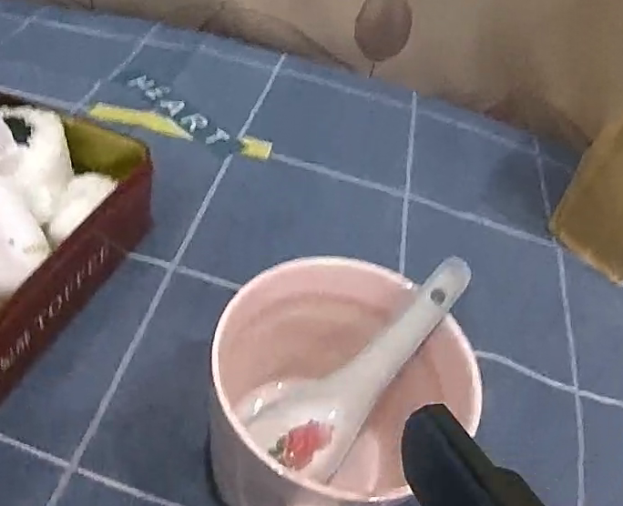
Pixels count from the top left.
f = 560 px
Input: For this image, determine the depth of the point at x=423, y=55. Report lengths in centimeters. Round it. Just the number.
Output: 50
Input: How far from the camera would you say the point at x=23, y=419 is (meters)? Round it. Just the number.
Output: 0.21
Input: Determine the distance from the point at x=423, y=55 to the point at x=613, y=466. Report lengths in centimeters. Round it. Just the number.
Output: 38
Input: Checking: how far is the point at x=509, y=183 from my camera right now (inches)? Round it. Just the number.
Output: 17
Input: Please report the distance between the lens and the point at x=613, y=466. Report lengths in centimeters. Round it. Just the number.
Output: 27
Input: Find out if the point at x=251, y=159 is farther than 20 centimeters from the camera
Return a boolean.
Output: true
